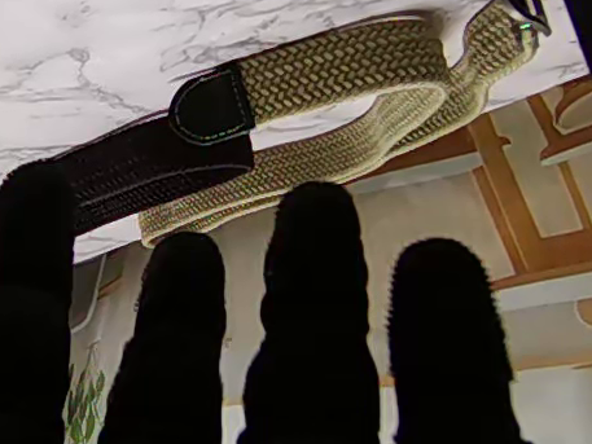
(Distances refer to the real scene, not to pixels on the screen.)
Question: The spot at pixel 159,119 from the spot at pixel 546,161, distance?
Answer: Best guess: 35.3 centimetres.

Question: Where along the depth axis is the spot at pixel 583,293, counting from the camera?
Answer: About 59.0 centimetres from the camera.

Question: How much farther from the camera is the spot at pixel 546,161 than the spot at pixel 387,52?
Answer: The spot at pixel 546,161 is 29.1 centimetres farther back.

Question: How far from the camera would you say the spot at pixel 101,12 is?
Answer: I'd say 25.0 centimetres.

